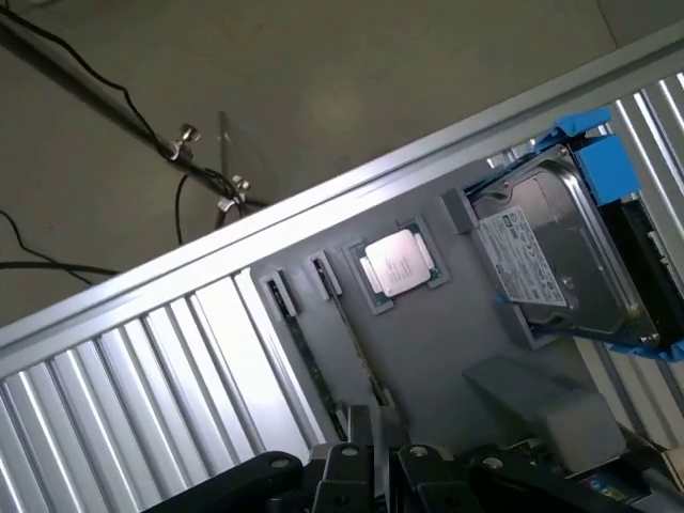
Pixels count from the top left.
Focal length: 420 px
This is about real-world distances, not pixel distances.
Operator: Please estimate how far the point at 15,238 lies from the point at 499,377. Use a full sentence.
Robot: Measured in 3D, the distance from the point at 15,238 to the point at 499,377 is 1409 mm.
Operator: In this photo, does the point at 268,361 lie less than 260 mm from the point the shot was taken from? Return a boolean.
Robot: False
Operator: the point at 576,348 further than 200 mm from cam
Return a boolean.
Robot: True
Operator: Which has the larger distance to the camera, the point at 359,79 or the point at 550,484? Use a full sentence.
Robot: Of the point at 359,79 and the point at 550,484, the more remote from the camera is the point at 359,79.
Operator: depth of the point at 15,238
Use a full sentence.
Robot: The point at 15,238 has a depth from the camera of 1205 mm.
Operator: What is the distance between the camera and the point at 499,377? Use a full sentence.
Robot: By my estimate, the point at 499,377 is 274 mm from the camera.
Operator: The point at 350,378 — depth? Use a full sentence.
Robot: The camera sees the point at 350,378 at a depth of 319 mm.
